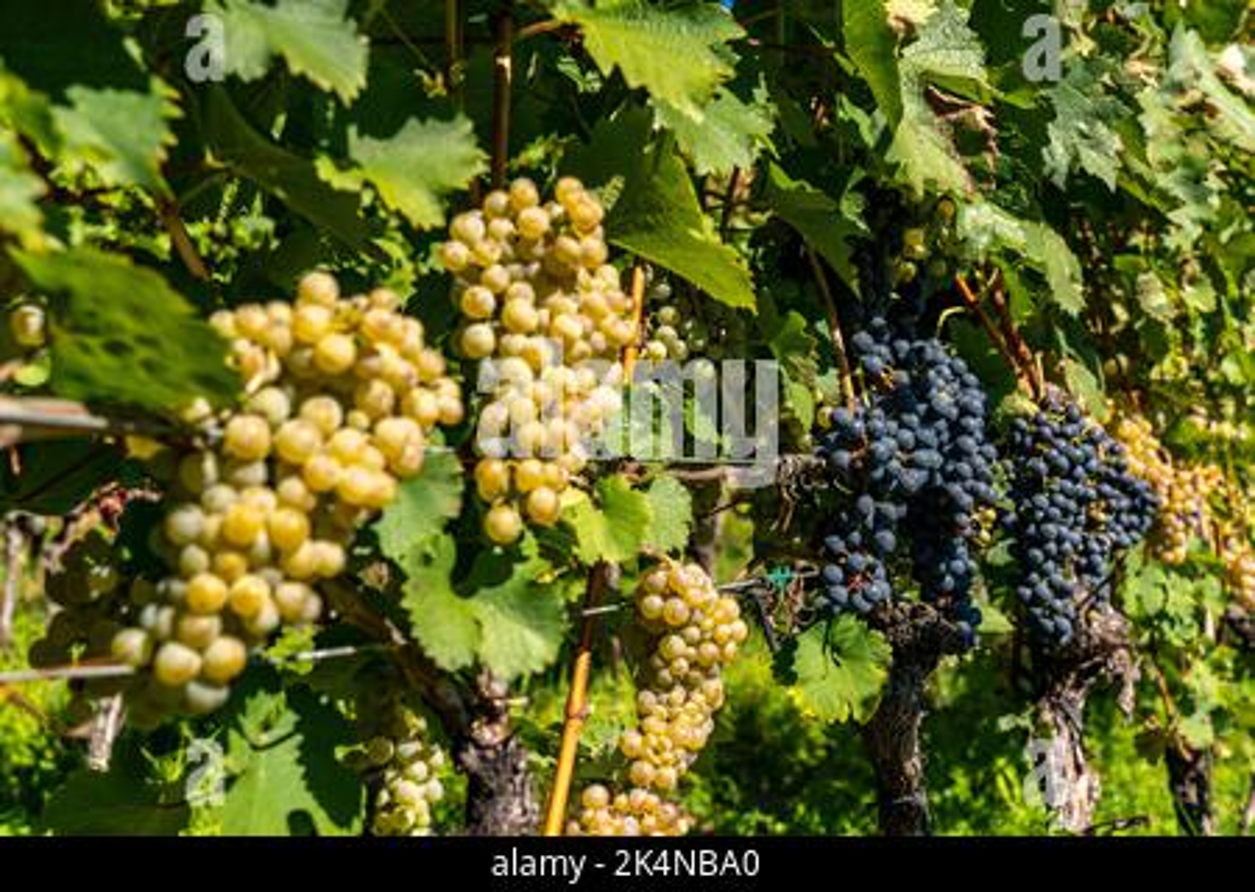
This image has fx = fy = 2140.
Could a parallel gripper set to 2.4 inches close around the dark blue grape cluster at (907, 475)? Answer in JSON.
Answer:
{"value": false}
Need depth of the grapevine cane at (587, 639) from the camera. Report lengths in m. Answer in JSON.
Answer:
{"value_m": 1.093}
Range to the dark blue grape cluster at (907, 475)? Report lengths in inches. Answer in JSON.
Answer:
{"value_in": 49.7}
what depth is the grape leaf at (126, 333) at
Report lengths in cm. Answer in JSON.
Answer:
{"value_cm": 86.7}
